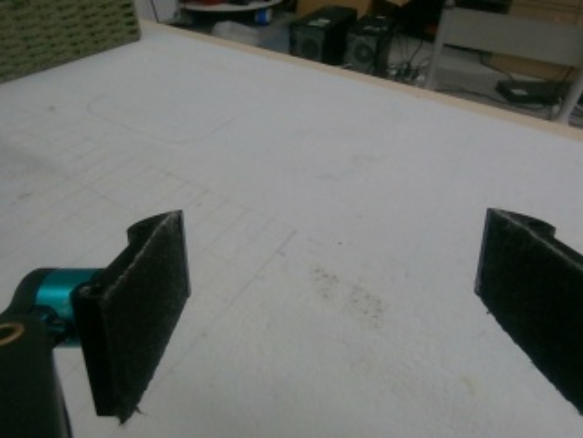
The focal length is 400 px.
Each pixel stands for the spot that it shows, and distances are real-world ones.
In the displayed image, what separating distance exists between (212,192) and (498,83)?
2.283 m

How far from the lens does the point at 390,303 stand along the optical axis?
22.6 centimetres

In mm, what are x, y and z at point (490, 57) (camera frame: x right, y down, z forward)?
(1205, -975, 2377)

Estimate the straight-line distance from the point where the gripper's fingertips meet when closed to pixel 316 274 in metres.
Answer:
0.131

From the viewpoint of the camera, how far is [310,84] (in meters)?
0.456

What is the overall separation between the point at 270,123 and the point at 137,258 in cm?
32.3

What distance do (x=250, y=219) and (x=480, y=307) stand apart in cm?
15.3

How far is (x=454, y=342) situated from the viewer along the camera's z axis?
8.22 inches

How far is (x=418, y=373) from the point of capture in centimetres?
19.4

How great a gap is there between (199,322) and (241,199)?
0.106 metres

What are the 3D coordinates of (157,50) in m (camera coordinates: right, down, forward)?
(-0.178, -0.224, 0.524)

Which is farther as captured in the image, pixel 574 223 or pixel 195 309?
pixel 574 223

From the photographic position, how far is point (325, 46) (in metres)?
1.669

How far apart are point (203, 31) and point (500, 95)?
1.894 m

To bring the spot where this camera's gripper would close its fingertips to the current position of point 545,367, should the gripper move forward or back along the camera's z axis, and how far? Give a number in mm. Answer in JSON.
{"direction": "back", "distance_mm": 34}

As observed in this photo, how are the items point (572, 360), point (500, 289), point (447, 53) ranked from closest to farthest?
point (572, 360) < point (500, 289) < point (447, 53)

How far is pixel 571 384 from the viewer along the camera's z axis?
7.2cm

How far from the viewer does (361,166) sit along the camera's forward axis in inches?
12.98

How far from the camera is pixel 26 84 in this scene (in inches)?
16.87

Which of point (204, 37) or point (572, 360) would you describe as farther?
point (204, 37)

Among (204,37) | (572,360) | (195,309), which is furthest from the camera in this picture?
(204,37)

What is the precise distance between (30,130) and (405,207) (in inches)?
13.19

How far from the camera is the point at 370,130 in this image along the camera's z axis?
0.379m

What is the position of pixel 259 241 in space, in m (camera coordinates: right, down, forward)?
(-0.021, 0.015, 0.260)

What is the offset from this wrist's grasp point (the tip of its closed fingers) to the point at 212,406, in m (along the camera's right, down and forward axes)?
(-0.045, 0.078, 0.067)

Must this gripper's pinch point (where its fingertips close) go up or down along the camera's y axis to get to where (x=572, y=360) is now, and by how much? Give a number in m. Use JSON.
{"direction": "down", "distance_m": 0.019}

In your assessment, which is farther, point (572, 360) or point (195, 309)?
point (195, 309)
